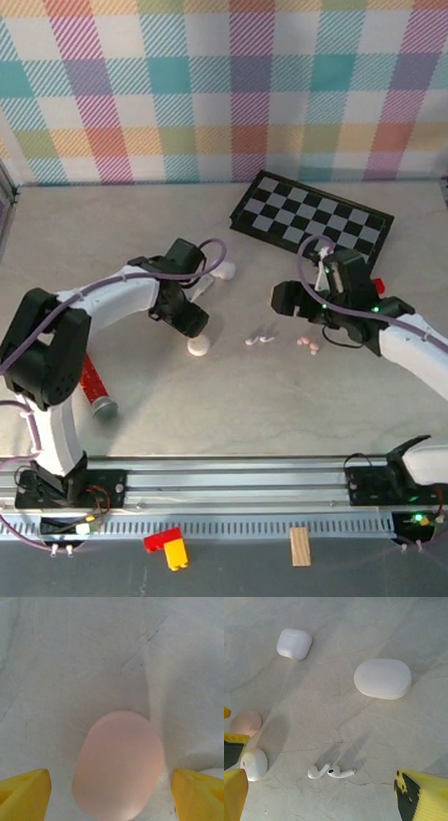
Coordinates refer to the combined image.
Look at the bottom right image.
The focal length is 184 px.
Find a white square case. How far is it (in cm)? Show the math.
Location: (294, 643)
Edges: (290, 658), (298, 630)
Apparent size = √((298 − 290)² + (658 − 630)²) = 29 px
True size ≈ 4.4 cm
Depth = focal length × true size ÷ apparent size = 184 × 4.4 ÷ 29 = 27.9 cm
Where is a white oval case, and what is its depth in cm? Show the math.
Location: (383, 678)
Edges: (353, 679), (411, 679)
Apparent size = 411 − 353 = 58 px
True size ≈ 5.9 cm
Depth = focal length × true size ÷ apparent size = 184 × 5.9 ÷ 58 = 18.7 cm
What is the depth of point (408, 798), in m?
0.08
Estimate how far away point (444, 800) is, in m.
0.06
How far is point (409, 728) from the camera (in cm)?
19.3
